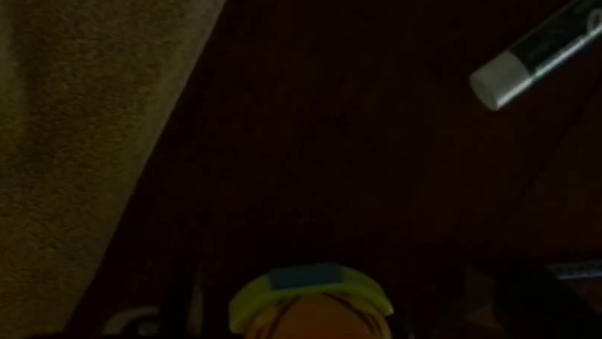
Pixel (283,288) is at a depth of 0.24 metres.
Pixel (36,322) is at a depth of 0.25 metres.
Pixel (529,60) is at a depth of 0.24 metres.
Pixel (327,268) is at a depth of 0.25 metres.
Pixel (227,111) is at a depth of 0.24 metres.
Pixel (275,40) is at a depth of 0.24 metres.
